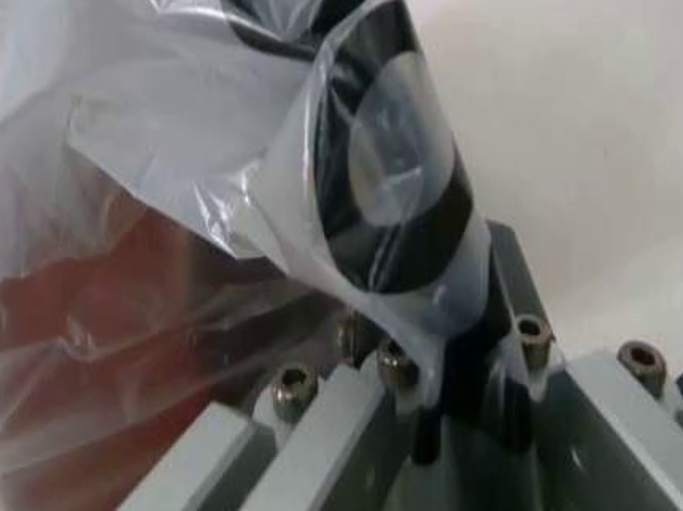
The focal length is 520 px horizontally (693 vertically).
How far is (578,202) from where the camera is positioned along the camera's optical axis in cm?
37.1

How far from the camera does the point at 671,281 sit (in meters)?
0.386

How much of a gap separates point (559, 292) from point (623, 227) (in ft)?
0.195

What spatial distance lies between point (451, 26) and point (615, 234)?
17.3 centimetres

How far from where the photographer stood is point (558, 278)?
0.394 meters

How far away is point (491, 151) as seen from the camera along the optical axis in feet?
1.192

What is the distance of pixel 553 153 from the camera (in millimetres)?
360

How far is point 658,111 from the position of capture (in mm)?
343

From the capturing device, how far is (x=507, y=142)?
1.180ft

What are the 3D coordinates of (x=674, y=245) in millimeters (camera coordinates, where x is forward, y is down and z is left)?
(376, -6, -252)

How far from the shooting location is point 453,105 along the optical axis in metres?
0.354

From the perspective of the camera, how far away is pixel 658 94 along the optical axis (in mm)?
339

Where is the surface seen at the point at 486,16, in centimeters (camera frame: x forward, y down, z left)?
(33.1, -11.9, -9.7)

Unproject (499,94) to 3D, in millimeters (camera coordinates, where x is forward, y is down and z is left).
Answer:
(349, -84, -110)
